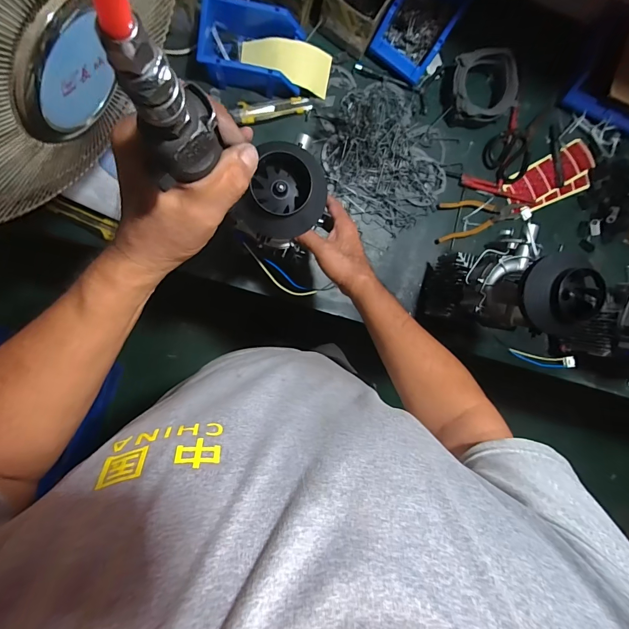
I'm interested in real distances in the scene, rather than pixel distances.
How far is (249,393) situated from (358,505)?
0.445 feet

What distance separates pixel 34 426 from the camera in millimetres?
265

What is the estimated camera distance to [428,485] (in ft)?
0.68

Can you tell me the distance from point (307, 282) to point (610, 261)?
70.3cm

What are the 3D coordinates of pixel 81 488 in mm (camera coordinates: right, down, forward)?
(-130, 97, 195)

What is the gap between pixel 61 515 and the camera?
18.0 cm

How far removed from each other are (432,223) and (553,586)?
0.68m

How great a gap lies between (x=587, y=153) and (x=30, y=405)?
3.543 feet

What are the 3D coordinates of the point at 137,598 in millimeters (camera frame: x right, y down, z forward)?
(-72, 116, 143)

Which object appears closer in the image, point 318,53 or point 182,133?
point 182,133

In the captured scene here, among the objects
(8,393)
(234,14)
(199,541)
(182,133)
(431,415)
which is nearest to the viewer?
(199,541)

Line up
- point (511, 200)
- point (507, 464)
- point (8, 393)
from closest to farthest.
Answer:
1. point (8, 393)
2. point (507, 464)
3. point (511, 200)

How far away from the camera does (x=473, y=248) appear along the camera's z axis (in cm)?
77.6

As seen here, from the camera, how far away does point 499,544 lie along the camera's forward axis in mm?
186

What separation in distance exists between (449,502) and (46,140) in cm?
42.5

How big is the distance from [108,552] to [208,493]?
0.158 ft

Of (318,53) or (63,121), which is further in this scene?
(318,53)

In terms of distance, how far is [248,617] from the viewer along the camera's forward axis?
0.14 m

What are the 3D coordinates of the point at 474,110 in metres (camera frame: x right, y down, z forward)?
(0.313, -0.400, 0.691)

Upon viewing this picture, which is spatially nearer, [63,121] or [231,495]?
[231,495]

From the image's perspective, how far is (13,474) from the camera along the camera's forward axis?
0.881ft

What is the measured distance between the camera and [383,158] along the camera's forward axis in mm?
706

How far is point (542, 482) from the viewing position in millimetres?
273
